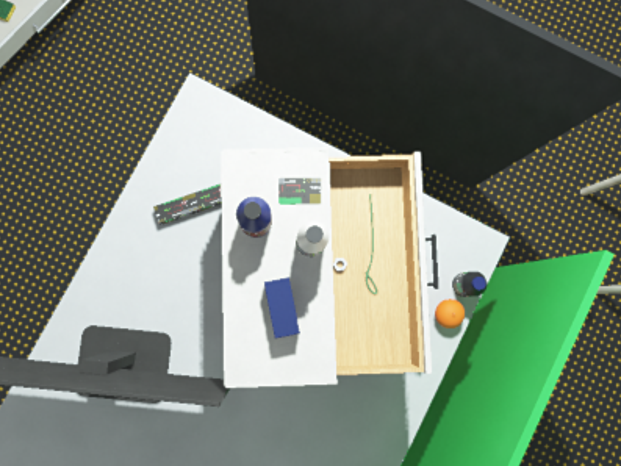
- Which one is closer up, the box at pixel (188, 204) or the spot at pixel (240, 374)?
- The spot at pixel (240, 374) is in front.
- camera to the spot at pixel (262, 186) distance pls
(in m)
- Around 1.4 m.
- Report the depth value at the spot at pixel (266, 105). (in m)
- Somewhere near 2.7 m.
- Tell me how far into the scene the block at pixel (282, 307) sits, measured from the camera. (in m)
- Its depth is about 1.3 m.
